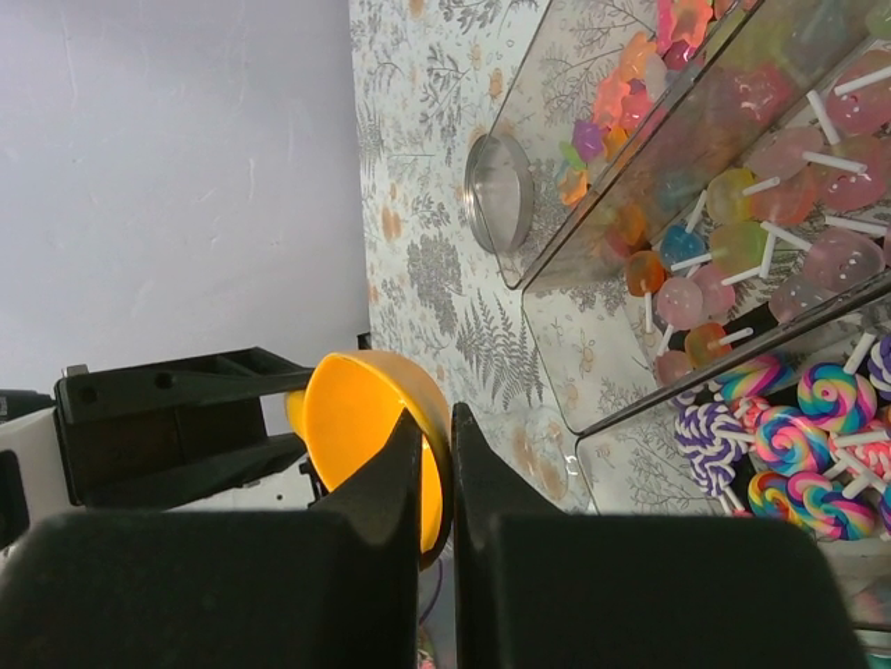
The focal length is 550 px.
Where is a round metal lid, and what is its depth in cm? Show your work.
Location: (497, 190)
Edge pixels: (499, 134), (499, 254)
Apparent size = 254 - 134 = 120 px
Actual size: about 8.7 cm
Depth = focal length * actual size / apparent size = 550 * 8.7 / 120 = 39.9 cm
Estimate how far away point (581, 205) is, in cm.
22.0
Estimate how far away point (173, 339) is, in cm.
80.6
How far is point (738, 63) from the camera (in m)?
0.16
